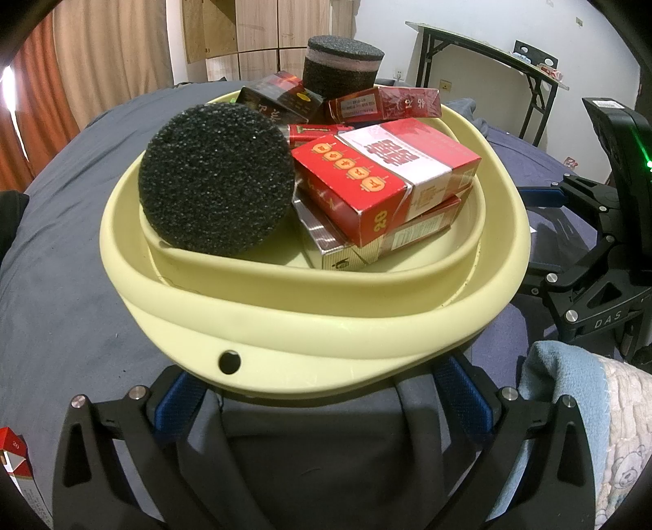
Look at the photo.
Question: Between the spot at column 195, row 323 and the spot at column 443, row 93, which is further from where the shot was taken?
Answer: spot at column 443, row 93

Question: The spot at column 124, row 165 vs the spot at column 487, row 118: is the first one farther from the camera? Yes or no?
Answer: no

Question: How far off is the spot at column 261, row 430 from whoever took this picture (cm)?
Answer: 8.2

